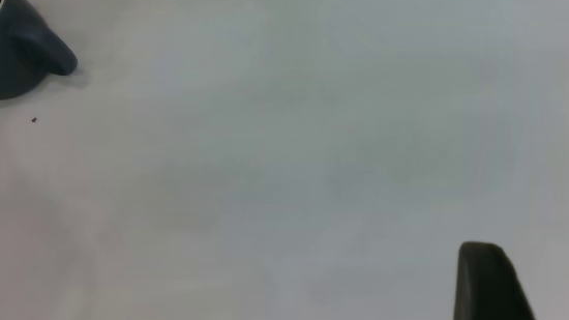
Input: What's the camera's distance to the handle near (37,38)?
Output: 51.9 cm.
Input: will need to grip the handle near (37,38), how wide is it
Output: 2.2 cm.
